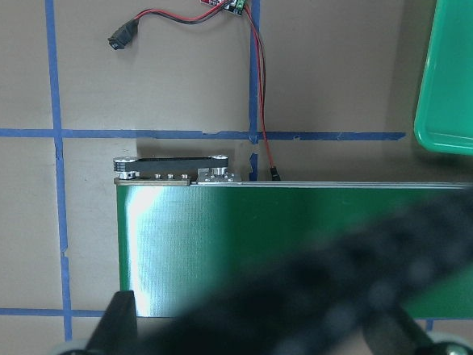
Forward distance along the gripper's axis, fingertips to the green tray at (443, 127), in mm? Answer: 303 mm
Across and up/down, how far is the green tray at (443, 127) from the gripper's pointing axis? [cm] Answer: 25.9 cm right; 6.7 cm up
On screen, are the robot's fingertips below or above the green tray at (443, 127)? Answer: below
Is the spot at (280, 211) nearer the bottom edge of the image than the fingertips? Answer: no
